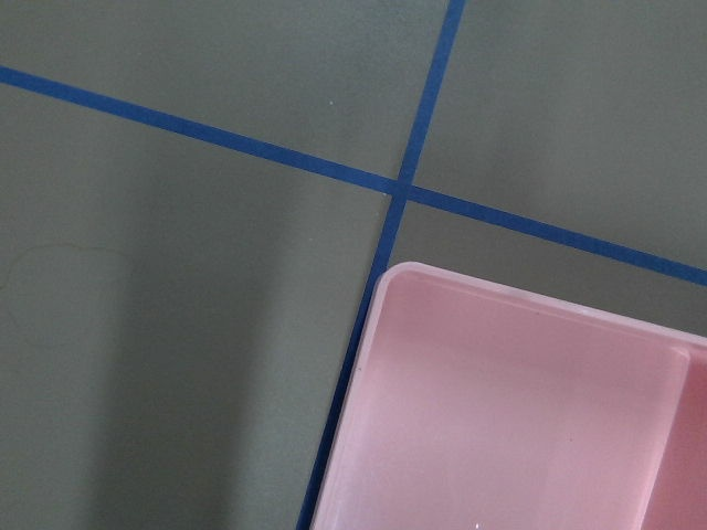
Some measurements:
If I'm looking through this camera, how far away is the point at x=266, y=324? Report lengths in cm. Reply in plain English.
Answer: The distance between the lens and the point at x=266, y=324 is 33.7 centimeters.
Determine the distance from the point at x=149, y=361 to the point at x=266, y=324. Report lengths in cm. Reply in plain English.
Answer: Between the point at x=149, y=361 and the point at x=266, y=324, the distance is 8.0 centimeters.
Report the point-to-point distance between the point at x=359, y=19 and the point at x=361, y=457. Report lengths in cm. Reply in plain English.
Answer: Between the point at x=359, y=19 and the point at x=361, y=457, the distance is 28.8 centimeters.
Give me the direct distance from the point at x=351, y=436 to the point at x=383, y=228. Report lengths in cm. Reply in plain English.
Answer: Measured point to point, the point at x=351, y=436 and the point at x=383, y=228 are 14.1 centimeters apart.
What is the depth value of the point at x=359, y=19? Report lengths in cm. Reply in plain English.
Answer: The point at x=359, y=19 appears at a camera distance of 32.9 centimeters.
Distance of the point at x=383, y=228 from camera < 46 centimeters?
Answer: yes
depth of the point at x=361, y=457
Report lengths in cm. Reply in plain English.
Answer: The distance from the camera to the point at x=361, y=457 comes out to 34.1 centimeters.
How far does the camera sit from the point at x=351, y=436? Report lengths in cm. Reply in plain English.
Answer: Looking through the camera, the point at x=351, y=436 is about 34.0 centimeters away.
